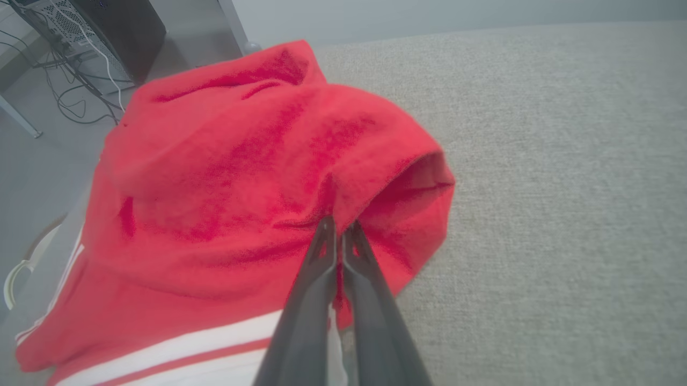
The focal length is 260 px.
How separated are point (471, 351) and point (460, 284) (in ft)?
0.082

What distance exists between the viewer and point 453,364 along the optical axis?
0.316 feet

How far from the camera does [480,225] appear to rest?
120mm

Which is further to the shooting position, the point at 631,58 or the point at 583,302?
the point at 631,58

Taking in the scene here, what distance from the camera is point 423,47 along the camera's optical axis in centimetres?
20.4

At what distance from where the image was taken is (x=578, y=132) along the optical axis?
13.7 centimetres

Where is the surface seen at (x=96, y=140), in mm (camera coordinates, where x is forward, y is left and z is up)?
(891, 859, 222)

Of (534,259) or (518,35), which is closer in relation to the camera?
(534,259)

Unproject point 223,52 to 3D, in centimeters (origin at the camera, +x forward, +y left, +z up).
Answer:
(109.3, 50.2, 63.7)

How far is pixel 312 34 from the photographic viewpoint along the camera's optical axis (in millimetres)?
540

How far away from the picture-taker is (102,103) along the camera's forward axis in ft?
3.241

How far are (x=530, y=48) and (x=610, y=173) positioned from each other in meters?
0.116

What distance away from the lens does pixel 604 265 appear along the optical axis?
103mm

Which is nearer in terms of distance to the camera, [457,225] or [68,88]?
[457,225]

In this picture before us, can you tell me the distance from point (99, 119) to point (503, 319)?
1.341 m

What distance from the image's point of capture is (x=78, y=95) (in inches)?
41.60

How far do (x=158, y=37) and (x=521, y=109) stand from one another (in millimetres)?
1714

